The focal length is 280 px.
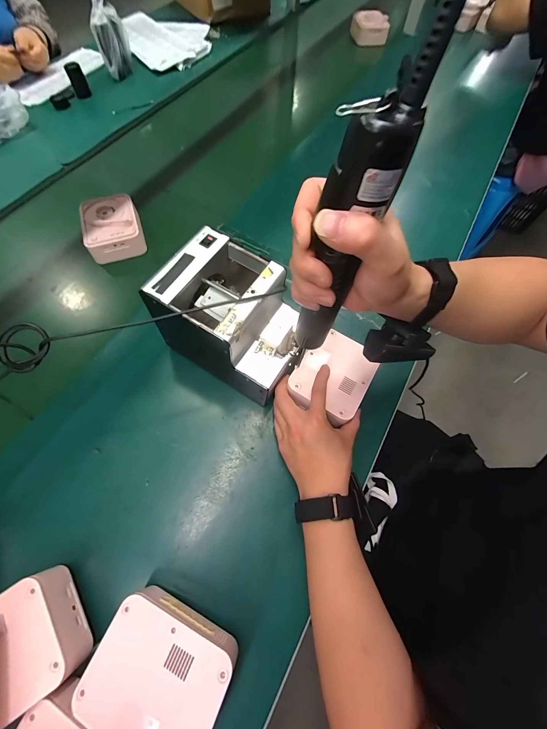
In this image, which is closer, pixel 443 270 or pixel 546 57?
pixel 443 270

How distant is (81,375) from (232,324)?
28.8 cm

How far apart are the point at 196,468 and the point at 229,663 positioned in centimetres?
19.7

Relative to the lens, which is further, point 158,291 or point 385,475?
point 385,475

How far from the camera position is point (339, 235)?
0.17 m

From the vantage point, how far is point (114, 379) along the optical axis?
43.8 cm

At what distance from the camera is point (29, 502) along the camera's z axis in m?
0.35

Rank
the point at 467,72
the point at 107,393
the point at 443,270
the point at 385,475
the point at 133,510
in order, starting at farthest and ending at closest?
the point at 467,72 > the point at 385,475 > the point at 107,393 > the point at 133,510 > the point at 443,270

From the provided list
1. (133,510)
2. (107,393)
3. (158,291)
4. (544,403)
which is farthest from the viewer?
(544,403)

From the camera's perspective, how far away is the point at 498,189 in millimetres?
1180

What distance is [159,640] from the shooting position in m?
0.27

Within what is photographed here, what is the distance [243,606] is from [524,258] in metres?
0.50

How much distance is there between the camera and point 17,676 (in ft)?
0.82

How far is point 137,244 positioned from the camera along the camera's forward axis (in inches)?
21.06

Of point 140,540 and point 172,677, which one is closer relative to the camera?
point 172,677

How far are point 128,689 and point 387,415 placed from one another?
45.8 cm

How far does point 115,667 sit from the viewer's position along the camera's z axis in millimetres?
261

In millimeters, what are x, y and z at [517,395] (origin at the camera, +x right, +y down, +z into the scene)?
(1019, 134, 1201)

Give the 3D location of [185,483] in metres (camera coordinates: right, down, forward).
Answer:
(-0.120, 0.161, 0.377)

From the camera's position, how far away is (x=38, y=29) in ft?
2.67

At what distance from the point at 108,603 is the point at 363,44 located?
1.57 meters

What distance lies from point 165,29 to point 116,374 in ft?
3.82

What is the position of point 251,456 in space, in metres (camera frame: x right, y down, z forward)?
(-0.032, 0.131, 0.396)
